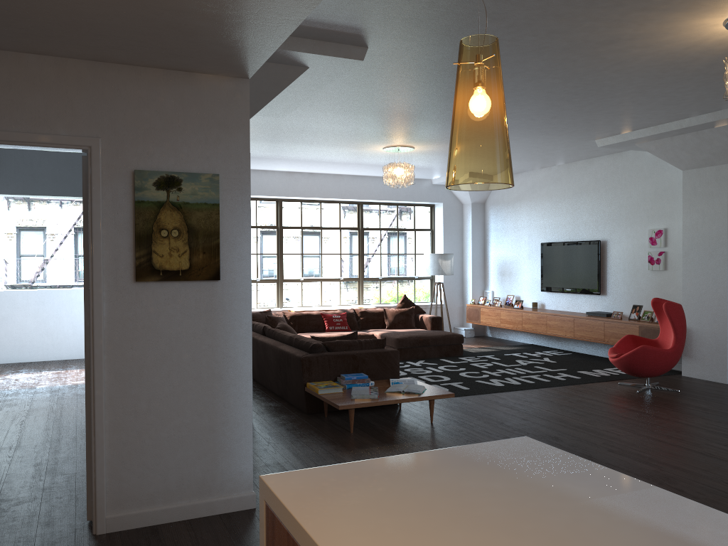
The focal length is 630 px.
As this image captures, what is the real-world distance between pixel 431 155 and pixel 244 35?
6495 millimetres

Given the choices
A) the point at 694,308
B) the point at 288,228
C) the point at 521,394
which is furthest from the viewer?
the point at 288,228

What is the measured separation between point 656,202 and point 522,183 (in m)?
2.89

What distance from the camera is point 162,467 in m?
3.48

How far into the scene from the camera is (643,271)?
8.72 m

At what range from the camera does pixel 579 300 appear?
32.3 feet

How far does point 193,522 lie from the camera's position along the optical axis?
348 centimetres

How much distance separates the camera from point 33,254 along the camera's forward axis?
2347 centimetres

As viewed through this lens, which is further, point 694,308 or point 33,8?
point 694,308

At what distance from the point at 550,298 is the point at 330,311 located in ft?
11.9

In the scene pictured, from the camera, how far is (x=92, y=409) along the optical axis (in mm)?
3333

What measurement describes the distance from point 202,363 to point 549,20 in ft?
10.0

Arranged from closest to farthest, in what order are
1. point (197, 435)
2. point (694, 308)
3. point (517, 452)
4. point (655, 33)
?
point (517, 452), point (197, 435), point (655, 33), point (694, 308)

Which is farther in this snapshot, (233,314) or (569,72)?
(569,72)

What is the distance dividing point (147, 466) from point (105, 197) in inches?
58.0

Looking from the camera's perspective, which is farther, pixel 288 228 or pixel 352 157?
pixel 288 228

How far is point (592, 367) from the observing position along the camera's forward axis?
846 cm

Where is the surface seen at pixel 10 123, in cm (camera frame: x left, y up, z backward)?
(177, 75, -316)

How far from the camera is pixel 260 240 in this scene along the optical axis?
36.0 feet

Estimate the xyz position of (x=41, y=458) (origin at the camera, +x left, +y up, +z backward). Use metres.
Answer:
(2.38, -1.37, -4.66)

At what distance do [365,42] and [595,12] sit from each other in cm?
153

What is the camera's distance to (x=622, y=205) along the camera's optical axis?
29.7ft

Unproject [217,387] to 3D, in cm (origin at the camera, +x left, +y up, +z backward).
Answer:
(84, -65, -360)
